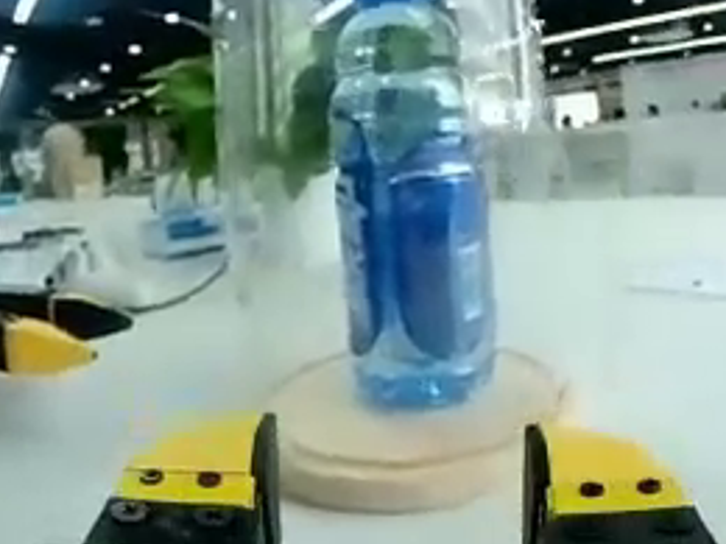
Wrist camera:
1. Which is nearest the camera out of the point at (71, 57) and the point at (361, 76)? Answer in a sentence.
Out of the point at (71, 57) and the point at (361, 76), closest to the camera is the point at (361, 76).
2. Which is nearest the camera out of the point at (512, 29) and the point at (584, 316)? Answer in a sentence.
Out of the point at (512, 29) and the point at (584, 316), closest to the camera is the point at (512, 29).
3. What's the range from the camera to the point at (643, 408)? Answer in a sentence.
The point at (643, 408) is at a depth of 10.1 inches.
